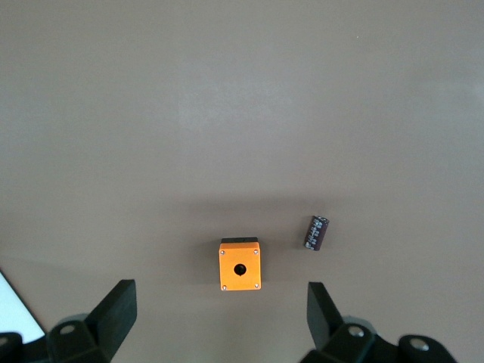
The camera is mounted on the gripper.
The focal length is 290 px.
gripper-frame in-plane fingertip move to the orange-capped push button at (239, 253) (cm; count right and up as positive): [1, -10]
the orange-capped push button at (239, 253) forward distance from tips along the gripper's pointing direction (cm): 34
